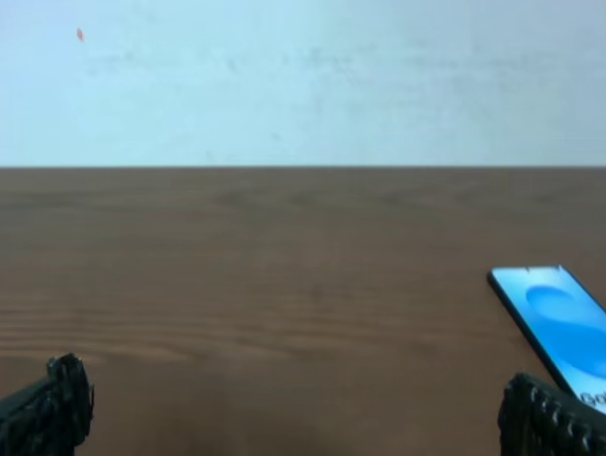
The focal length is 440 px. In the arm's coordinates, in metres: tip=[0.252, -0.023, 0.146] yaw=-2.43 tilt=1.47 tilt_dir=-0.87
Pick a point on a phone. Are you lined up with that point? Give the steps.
Phone: pixel (602, 368)
Going straight down, the gripper lands: below the image
Offset right in the image ≈ 0.220 m
Offset up in the image ≈ 0.147 m
Image right, in the arm's axes = (cos(yaw), sin(yaw)) = (cos(-2.43), sin(-2.43)) = (-0.757, -0.653)
Image up, in the arm's axes = (-sin(yaw), cos(yaw)) = (0.653, -0.757)
Move = offset right × image right + offset up × image up = 0.220 × (-0.757, -0.653) + 0.147 × (0.653, -0.757) = (-0.071, -0.255) m
New position = tip + move = (0.252, -0.023) + (-0.071, -0.255) = (0.181, -0.278) m
Length of the move = √((-0.071)² + (-0.255)²) = 0.265 m
Lined up (within 0.02 m)? 0.265 ≥ 0.02, so no
